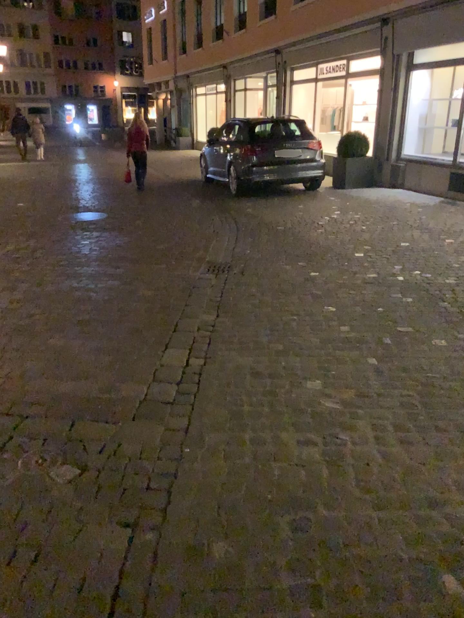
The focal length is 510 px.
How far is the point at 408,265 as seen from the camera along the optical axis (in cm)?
485

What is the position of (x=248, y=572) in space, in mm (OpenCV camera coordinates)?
(56, 840, 1597)

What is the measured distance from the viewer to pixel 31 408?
2504mm

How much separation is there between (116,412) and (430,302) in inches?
102

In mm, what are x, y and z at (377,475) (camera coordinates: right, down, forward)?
(565, 672, 1990)

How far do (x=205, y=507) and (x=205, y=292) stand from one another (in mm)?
2555

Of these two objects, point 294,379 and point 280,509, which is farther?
point 294,379

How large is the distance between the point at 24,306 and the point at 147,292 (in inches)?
37.5

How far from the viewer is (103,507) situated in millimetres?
1889

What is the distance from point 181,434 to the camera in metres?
2.33

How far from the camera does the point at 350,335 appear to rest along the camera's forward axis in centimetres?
335

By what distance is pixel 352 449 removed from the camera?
2.16m

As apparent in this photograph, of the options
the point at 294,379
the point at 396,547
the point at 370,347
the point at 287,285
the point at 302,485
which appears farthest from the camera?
the point at 287,285

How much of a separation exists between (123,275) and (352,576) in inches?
140

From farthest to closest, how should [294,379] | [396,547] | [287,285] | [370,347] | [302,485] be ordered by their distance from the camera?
[287,285], [370,347], [294,379], [302,485], [396,547]

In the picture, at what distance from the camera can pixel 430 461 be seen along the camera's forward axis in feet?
6.76

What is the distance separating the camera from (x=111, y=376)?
2834 mm

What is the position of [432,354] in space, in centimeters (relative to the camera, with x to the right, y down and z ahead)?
(119, 31, 304)

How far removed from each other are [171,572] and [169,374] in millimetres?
1355

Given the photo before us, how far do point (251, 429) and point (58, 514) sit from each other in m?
0.89

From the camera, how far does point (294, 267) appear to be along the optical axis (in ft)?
16.2

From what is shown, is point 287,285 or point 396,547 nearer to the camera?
point 396,547
